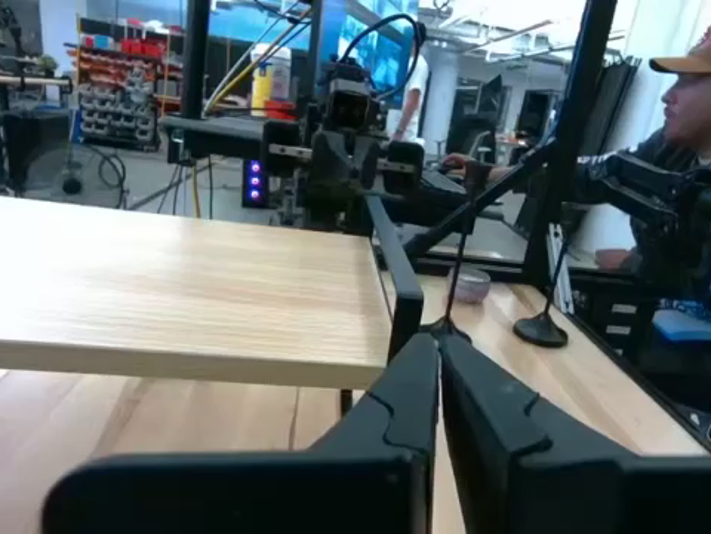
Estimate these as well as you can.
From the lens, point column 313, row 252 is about 31.8 cm away.
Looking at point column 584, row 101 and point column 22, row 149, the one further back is point column 22, row 149.
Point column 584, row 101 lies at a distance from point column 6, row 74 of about 363.9 cm.
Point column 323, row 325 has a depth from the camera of 22.3 cm.
